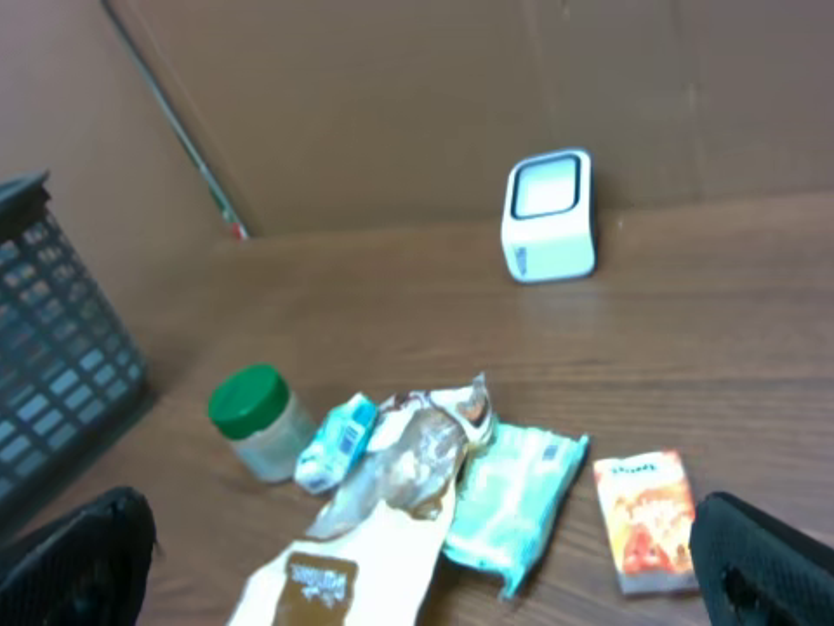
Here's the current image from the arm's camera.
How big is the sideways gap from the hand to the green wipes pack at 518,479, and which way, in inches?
right by 2.3
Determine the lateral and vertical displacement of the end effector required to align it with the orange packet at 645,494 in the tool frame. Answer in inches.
right by 4.9, down by 6.2
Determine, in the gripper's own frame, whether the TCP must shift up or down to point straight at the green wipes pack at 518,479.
down
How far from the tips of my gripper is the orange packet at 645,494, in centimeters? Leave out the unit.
26.7
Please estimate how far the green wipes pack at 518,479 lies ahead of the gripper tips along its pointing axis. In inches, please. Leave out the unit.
8.6
